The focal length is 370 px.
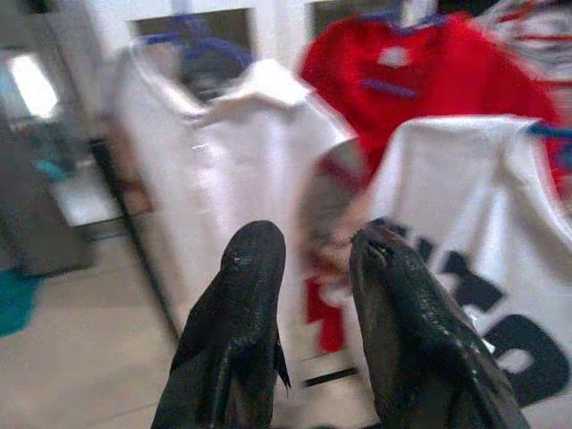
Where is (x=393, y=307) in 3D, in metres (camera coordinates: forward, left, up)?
(0.068, -0.020, -0.018)

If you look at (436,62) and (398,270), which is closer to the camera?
(398,270)

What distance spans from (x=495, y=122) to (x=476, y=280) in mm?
145

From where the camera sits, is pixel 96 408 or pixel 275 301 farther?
pixel 96 408

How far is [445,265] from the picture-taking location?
0.371m

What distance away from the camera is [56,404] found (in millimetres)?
817

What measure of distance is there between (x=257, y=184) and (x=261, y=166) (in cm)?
2.1

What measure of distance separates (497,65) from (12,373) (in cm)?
115.4

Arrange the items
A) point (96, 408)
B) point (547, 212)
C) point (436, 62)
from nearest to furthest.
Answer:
point (547, 212) < point (436, 62) < point (96, 408)

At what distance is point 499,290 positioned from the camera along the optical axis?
32.9 centimetres

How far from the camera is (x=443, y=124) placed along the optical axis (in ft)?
1.128

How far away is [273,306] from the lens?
0.234ft

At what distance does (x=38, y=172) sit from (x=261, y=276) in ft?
3.450

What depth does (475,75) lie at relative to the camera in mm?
367

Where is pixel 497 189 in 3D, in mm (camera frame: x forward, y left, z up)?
(318, -185, 20)

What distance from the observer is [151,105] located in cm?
40.4

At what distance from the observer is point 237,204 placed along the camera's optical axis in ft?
1.322

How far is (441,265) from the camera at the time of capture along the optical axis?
0.375 m

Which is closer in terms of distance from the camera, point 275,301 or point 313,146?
point 275,301

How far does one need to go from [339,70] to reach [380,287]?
406 mm

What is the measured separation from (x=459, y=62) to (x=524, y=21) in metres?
0.155

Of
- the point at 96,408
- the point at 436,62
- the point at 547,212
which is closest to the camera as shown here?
the point at 547,212

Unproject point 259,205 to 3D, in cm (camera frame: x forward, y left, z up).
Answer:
(39.3, 3.1, 0.9)
